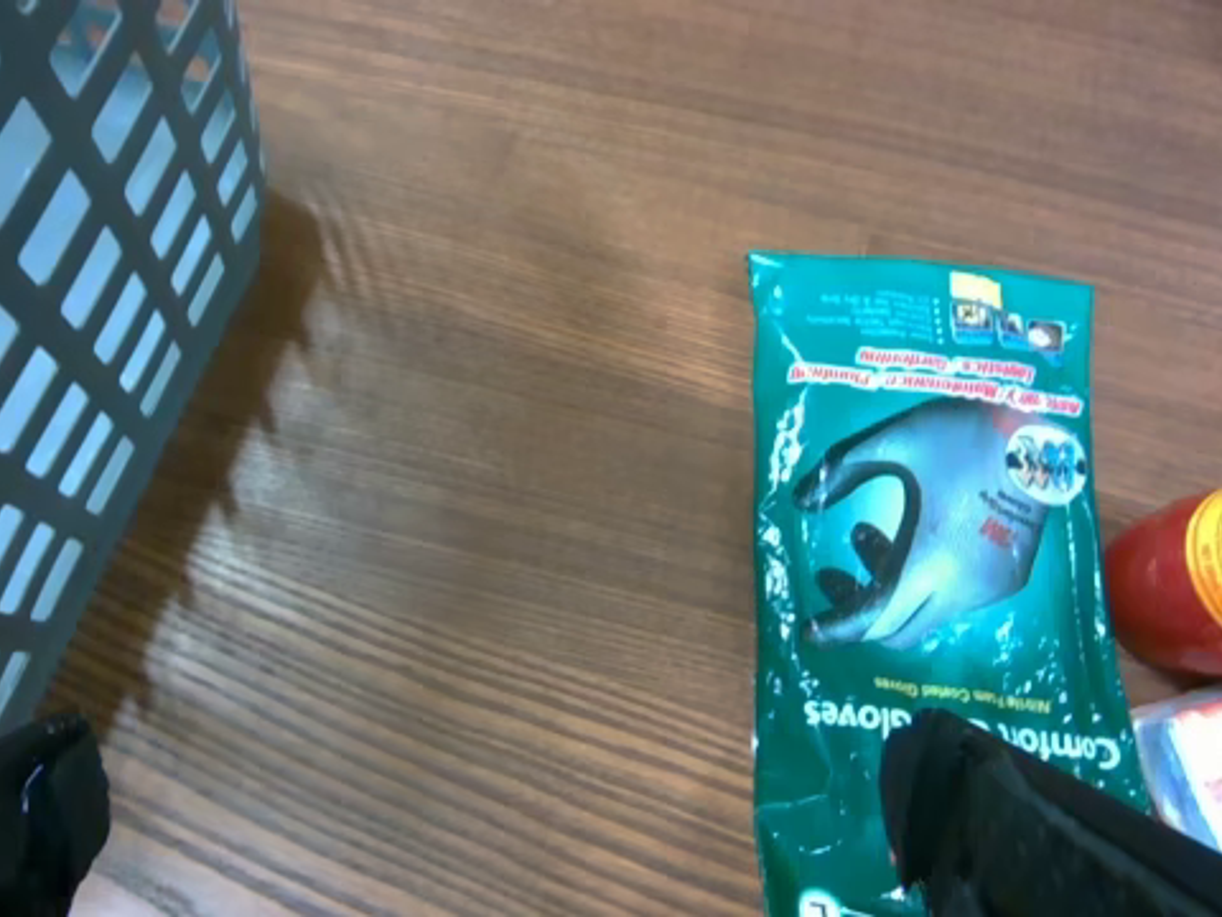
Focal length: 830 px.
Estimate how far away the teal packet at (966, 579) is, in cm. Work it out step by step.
Physical span ≈ 12.4 cm
Endpoints: (758, 585), (1099, 576)
Span in pixels = √((1099 − 758)² + (585 − 576)²) = 341 px
Distance = focal length × physical span ÷ span in pixels = 830 × 12.4 ÷ 341 = 30.2 cm
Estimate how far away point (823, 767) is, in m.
0.274
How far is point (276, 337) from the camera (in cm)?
34.1
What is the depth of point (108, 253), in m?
0.216
